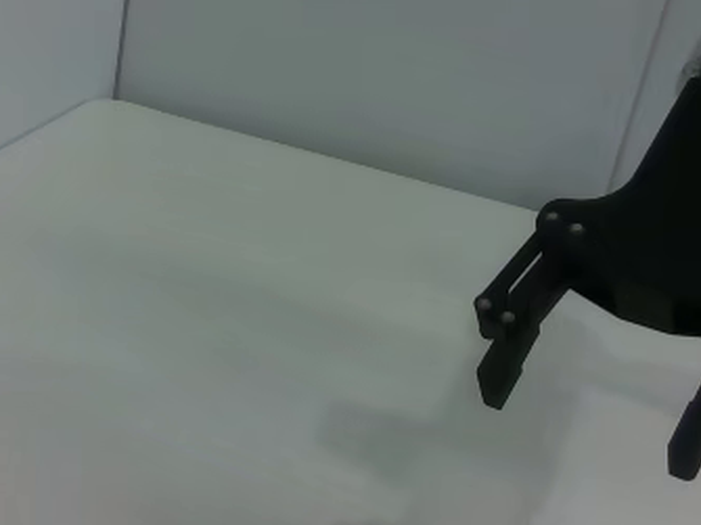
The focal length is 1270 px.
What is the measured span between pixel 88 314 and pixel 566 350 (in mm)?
277

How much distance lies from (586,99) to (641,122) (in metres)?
0.04

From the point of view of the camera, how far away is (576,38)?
0.91 metres

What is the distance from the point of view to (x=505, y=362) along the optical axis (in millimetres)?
481

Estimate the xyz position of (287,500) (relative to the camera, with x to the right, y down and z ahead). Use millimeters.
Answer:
(-28, 105, 560)

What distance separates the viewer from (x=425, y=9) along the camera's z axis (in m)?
0.93

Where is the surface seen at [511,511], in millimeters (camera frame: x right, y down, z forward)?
(73, 114, 591)

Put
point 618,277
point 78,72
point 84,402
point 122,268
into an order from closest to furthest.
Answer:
1. point 618,277
2. point 84,402
3. point 122,268
4. point 78,72

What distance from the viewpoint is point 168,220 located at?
80.5cm

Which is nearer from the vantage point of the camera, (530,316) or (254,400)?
(530,316)

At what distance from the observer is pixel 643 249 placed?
1.518 ft

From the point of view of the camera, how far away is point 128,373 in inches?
24.69

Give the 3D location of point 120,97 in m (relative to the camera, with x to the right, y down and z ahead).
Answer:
(-0.183, -0.132, 1.006)

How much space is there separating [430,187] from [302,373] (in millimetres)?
325

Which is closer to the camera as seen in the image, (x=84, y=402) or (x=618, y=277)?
(x=618, y=277)

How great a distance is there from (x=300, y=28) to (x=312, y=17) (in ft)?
0.04

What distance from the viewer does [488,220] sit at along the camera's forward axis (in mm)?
916

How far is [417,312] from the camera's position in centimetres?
75.5

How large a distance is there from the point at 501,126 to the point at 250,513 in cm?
47.8

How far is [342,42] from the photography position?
37.40 inches

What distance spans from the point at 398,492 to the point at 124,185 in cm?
34.9

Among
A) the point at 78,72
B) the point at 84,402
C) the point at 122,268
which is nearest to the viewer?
the point at 84,402

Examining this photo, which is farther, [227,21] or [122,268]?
[227,21]
